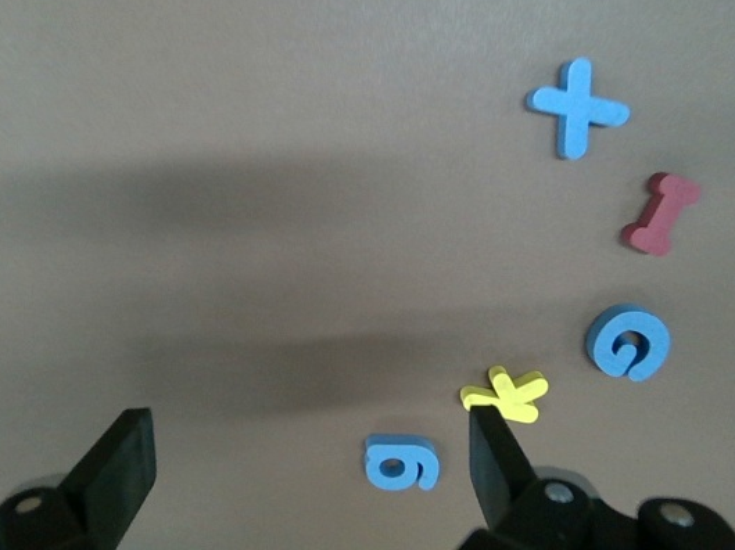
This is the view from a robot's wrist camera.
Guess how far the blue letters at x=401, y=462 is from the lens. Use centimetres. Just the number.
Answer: 24.5
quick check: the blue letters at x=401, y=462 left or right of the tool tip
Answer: right
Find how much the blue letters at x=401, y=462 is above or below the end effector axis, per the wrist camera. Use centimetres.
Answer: 6.1 down
